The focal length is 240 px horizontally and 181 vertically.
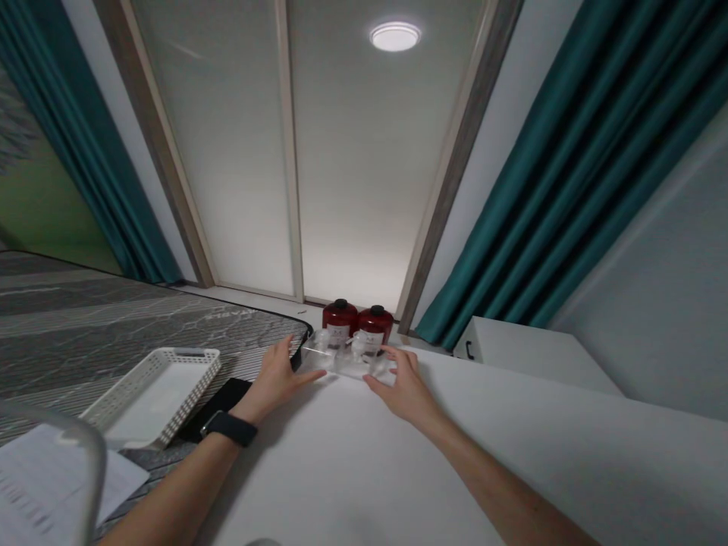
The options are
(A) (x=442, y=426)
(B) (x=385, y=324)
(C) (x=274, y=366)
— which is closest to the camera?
(A) (x=442, y=426)

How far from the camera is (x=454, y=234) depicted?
1118mm

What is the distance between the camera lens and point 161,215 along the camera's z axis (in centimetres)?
165.5

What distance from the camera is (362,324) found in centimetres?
47.3

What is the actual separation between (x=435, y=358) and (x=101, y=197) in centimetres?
231.8

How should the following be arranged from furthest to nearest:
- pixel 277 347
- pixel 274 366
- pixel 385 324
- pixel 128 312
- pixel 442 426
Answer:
pixel 128 312 → pixel 385 324 → pixel 277 347 → pixel 274 366 → pixel 442 426

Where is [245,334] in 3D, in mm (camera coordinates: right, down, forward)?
(-416, 286, 799)

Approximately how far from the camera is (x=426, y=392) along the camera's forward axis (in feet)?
1.129

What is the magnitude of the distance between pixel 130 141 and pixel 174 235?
0.774 metres

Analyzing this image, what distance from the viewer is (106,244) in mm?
1891

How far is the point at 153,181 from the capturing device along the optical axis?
4.816ft

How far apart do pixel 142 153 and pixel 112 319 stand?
136.0 cm

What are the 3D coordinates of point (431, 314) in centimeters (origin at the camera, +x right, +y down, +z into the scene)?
(37.8, 31.9, 138.0)

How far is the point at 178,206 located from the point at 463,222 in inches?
71.86

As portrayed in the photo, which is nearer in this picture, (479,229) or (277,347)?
(277,347)

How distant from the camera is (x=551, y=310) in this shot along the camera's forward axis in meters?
1.140

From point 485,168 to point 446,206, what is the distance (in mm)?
227

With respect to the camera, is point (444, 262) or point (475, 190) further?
point (444, 262)

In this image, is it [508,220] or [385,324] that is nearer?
[385,324]

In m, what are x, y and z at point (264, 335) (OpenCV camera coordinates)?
(-0.340, 0.286, 0.789)

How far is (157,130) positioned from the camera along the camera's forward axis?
129.1cm

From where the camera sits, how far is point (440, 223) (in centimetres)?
114.8

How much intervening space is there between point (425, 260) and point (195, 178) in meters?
1.596
